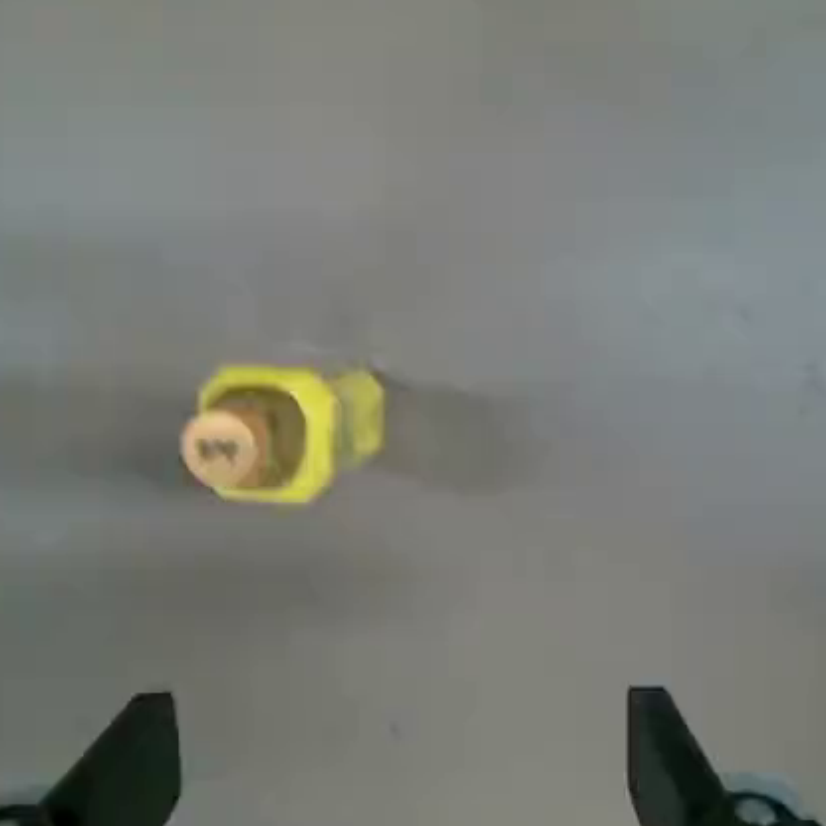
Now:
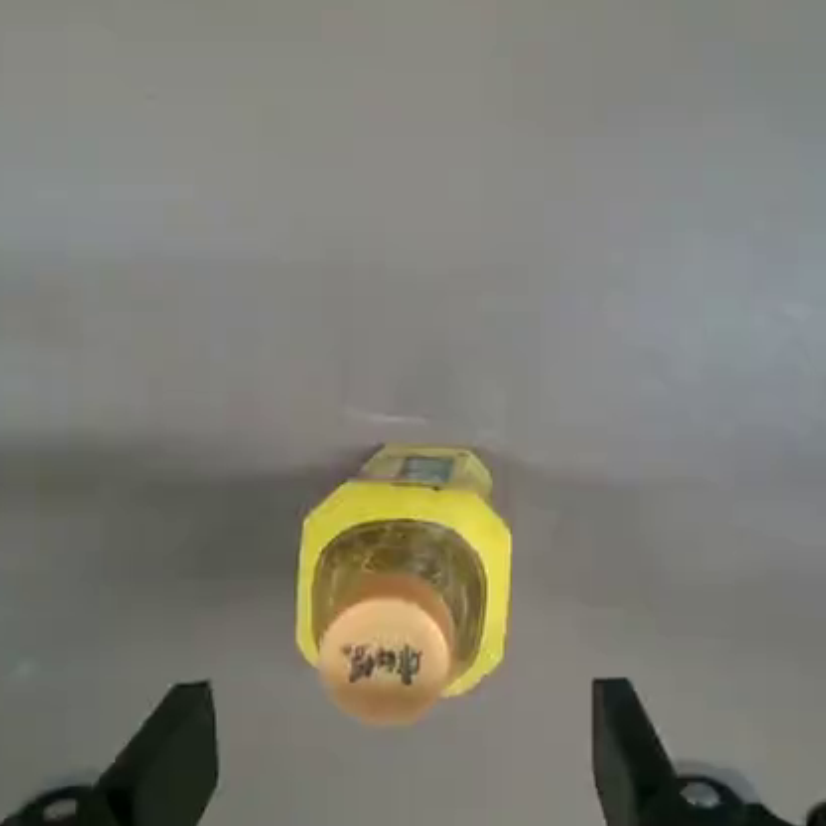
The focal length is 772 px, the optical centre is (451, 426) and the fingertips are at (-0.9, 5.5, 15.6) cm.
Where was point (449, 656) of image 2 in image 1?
[260, 450]
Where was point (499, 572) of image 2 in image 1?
[320, 417]
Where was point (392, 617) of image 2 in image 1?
[223, 424]
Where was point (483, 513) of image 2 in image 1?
[311, 379]
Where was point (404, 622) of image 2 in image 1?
[230, 426]
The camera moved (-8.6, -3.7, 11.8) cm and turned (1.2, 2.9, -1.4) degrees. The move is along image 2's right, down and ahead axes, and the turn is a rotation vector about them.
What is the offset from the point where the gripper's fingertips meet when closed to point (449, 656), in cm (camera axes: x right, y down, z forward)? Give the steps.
Same point in image 1: (260, 450)
Lens distortion: small
Corrected for the turn = (260, 450) rotated by (-1.2, -2.9, 1.4) degrees = (217, 461)
Disparity in x = 217 - 449 = -232 px
Pixels from centre = 217 - 451 = -234 px
Depth = (focal length * move right - pixels from centre * move ahead) / disparity = (772 * (-8.6) - (-234) * 11.8) / (-232) = (-6639.2 - (-2761.2)) / (-232) = -3878 / (-232) = 16.7 cm
Right of the camera = (x - centre x) * depth / focal length = (449 - 451) * 16.7 / 772 = 0.0 cm
Down from the camera = (y - centre y) * depth / focal length = (656 - 426) * 16.7 / 772 = 5.0 cm
Offset = (right, down, depth) - fingertips = (0.0, 5.0, 16.7) - (-0.9, 5.5, 15.6) = (0.9, -0.5, 1.1) cm
Would closing now pinch that exact spot? maybe
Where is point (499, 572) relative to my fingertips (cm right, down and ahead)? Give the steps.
Same point in image 1: (320, 417)
Lens distortion: small
Corrected for the turn = (320, 417) rotated by (-1.2, -2.9, 1.4) degrees = (279, 429)
Disparity in x = 279 - 499 = -220 px
Pixels from centre = 279 - 451 = -172 px
Depth = (focal length * move right - pixels from centre * move ahead) / disparity = (772 * (-8.6) - (-172) * 11.8) / (-220) = (-6639.2 - (-2029.6)) / (-220) = -4609.6 / (-220) = 21.0 cm
Right of the camera = (x - centre x) * depth / focal length = (499 - 451) * 21.0 / 772 = 1.3 cm
Down from the camera = (y - centre y) * depth / focal length = (572 - 426) * 21.0 / 772 = 4.0 cm
Offset = (right, down, depth) - fingertips = (1.3, 4.0, 21.0) - (-0.9, 5.5, 15.6) = (2.2, -1.5, 5.4) cm
Would closing now pinch that exact spot? no
